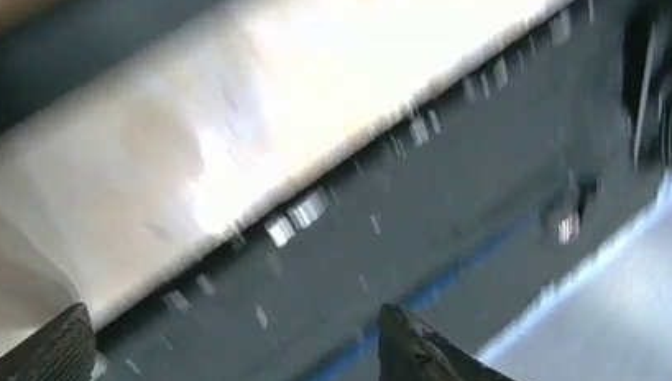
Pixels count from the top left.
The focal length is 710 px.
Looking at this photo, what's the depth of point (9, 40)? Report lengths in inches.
Approximately 4.3 in.
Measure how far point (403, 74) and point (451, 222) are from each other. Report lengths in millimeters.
Approximately 59 mm.
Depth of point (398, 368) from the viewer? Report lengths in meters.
Approximately 0.128 m.
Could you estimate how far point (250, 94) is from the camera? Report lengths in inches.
Approximately 5.8 in.
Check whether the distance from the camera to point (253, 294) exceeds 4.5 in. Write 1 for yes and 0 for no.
1
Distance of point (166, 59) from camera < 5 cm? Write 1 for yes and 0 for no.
0
